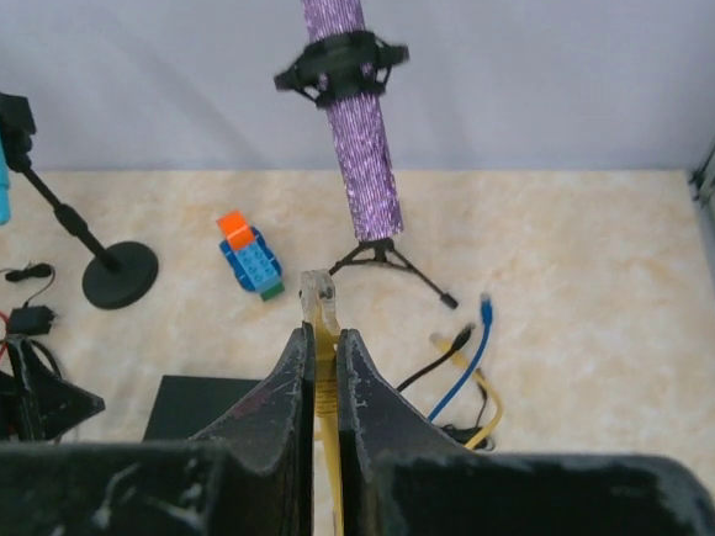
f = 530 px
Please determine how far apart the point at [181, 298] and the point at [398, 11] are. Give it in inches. Roughly 17.8 inches.
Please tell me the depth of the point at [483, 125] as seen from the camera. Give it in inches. Roughly 28.2 inches.
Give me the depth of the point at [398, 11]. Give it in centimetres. Roughly 60.1 centimetres.
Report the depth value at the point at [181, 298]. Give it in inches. Roughly 28.1 inches.
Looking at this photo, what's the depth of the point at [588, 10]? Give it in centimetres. Roughly 56.8 centimetres.
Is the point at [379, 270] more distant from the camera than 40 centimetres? Yes.
